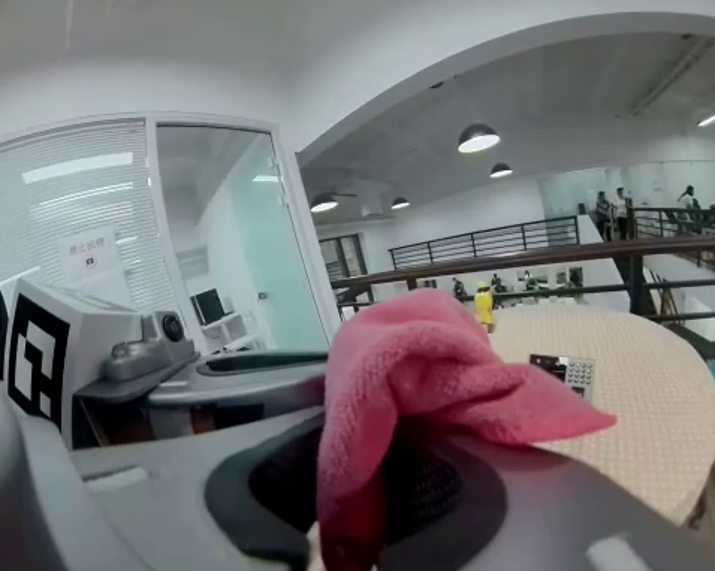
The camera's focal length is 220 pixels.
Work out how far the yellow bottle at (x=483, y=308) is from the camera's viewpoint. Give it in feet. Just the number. 2.9
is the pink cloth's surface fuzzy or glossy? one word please fuzzy
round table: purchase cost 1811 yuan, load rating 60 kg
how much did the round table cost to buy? 1811 yuan
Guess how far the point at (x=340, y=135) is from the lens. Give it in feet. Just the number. 6.0
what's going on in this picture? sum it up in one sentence a gray robot gripper has a pink cloth at its front near a round table with a calculator on it, in a white indoor space with railings, hanging lamps and a glass door.
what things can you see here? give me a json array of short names ["pink cloth", "round table", "calculator", "yellow object", "railings", "hanging lamps", "glass door", "window blinds", "paper sign", "black and white marker", "people", "gray gripper"]
